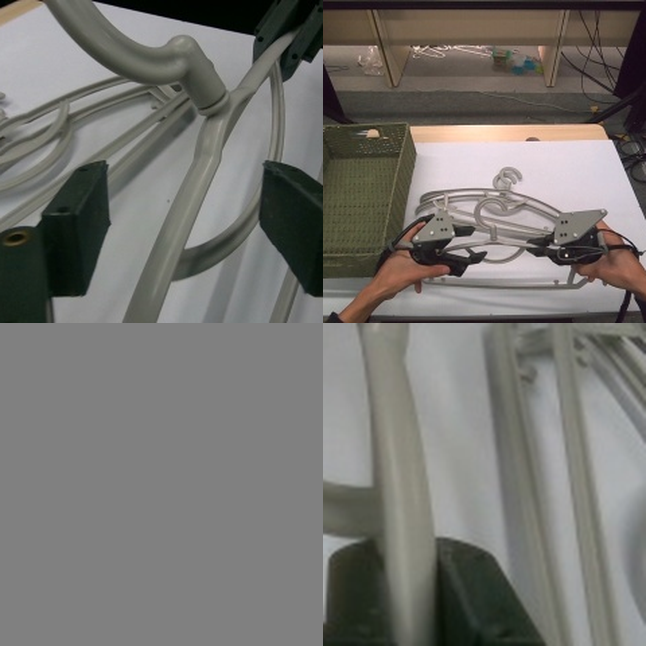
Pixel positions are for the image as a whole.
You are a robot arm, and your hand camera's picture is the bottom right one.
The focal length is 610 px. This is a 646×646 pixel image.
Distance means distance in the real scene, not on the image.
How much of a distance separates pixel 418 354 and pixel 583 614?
158 mm

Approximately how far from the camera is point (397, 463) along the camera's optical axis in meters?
0.106

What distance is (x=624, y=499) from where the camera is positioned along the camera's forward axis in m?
0.309

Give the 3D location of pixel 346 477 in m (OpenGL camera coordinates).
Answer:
(-0.062, 0.003, -0.267)

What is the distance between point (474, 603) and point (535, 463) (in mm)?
221

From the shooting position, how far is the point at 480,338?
0.351 metres

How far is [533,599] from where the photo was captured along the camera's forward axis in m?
0.259

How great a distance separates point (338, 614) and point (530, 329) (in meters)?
0.305

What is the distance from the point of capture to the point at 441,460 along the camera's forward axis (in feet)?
0.950

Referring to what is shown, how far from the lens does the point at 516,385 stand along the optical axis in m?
0.328

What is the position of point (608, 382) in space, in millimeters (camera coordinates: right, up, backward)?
(64, 54, -359)

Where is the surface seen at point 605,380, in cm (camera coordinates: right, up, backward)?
(6.3, 5.6, -36.0)

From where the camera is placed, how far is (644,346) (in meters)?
0.359

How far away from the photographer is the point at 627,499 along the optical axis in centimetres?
31.0

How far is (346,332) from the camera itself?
32.2cm
